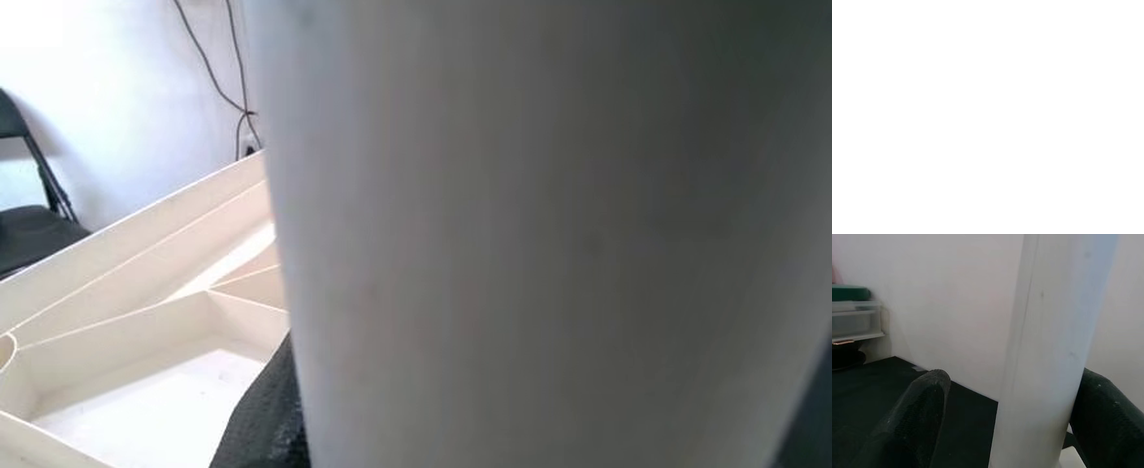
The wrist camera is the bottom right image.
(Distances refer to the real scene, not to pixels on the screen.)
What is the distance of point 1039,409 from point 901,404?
0.048 metres

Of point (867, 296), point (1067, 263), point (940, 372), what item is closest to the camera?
point (1067, 263)

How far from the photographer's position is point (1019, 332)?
0.071 meters

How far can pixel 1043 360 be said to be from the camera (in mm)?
69

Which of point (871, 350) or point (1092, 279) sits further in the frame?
point (871, 350)

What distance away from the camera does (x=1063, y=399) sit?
0.242ft

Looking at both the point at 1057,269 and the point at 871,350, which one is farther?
the point at 871,350

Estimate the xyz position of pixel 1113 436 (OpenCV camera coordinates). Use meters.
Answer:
(0.039, 0.027, 0.062)

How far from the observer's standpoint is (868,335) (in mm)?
819

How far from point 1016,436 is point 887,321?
35.34 inches

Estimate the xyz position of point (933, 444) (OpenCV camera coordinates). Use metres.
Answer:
(-0.021, 0.035, 0.074)

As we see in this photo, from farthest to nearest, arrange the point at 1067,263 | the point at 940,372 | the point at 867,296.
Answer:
the point at 867,296 → the point at 940,372 → the point at 1067,263

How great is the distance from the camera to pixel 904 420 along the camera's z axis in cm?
6.1

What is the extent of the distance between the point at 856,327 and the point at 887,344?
5.44 inches

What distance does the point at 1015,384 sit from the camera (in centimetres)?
7.4

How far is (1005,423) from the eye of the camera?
0.252ft

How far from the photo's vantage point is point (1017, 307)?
0.234 feet

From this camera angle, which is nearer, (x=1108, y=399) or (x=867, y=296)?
(x=1108, y=399)

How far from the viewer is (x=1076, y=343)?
0.222ft

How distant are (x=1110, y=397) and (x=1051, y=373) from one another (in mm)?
22

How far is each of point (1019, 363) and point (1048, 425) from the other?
0.084ft

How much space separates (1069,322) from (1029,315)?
13 millimetres

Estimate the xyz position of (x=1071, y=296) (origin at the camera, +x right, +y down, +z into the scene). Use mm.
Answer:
(26, -18, 63)
